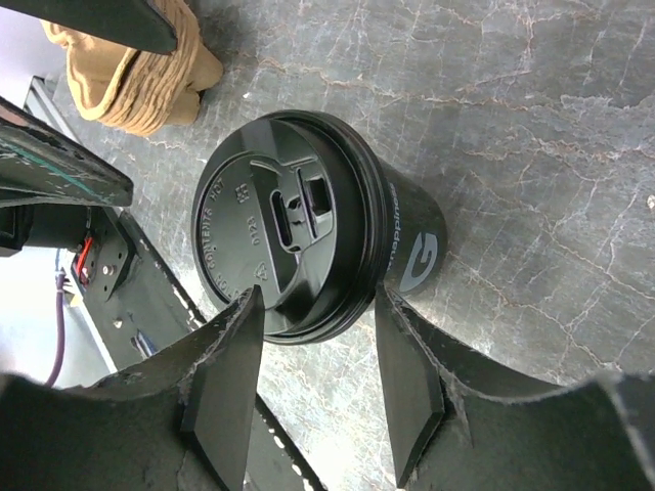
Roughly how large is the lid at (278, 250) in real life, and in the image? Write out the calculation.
Physical span ≈ 7.3 cm
Edges: (278, 121), (278, 332)
Span in pixels = 332 - 121 = 211 px
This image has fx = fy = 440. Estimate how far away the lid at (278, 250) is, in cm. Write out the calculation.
Distance from the camera = focal length * physical span / span in pixels = 440 * 7.3 / 211 = 15.2 cm
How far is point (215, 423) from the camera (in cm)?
8.4
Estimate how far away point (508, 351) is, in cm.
20.7
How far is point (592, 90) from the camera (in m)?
0.193
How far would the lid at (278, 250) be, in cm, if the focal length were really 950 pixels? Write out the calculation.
Distance from the camera = focal length * physical span / span in pixels = 950 * 7.3 / 211 = 32.9 cm
